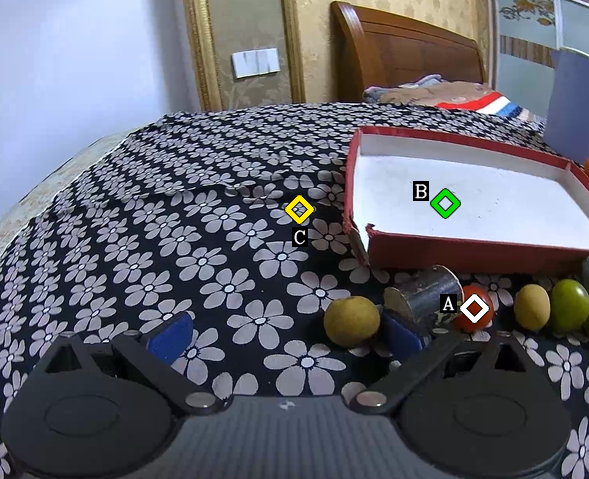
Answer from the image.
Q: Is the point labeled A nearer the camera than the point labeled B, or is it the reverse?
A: The point labeled A.
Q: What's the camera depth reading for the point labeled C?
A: 24.5 centimeters.
